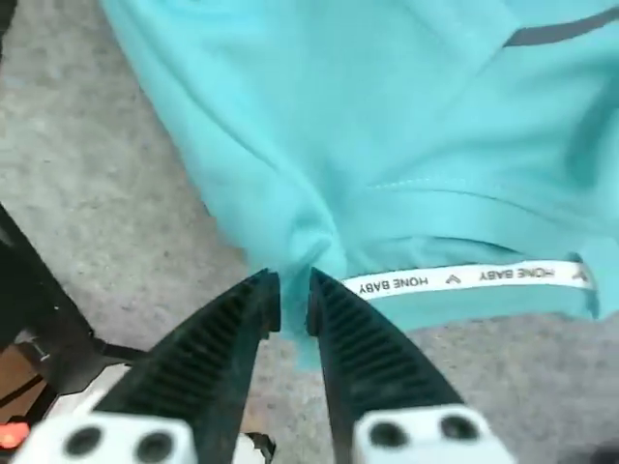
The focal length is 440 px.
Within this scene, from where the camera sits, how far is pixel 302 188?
146 millimetres

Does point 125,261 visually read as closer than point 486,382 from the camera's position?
Yes

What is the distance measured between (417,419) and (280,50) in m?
0.106

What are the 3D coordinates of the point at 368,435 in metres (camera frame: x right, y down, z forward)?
(0.011, 0.035, 0.074)

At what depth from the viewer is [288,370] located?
20.4 cm

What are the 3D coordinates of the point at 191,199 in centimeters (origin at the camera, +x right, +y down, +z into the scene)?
(-4.1, -1.0, 16.1)

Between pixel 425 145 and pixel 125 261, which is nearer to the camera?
pixel 425 145

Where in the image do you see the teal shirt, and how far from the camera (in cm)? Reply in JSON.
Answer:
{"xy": [388, 116], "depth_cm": 14.1}

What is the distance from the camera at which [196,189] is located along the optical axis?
0.158 meters

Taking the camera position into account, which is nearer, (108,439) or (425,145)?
(108,439)

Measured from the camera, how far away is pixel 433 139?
0.473ft

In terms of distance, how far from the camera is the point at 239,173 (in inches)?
5.49

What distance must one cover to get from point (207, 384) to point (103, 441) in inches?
0.88

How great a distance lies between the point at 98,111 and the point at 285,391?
0.483 ft

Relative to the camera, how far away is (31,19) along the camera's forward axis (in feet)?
0.431

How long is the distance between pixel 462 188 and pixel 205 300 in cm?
11.1

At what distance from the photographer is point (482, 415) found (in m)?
0.213

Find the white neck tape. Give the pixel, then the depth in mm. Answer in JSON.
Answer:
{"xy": [464, 278], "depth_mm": 170}

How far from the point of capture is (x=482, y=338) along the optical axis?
0.615 feet
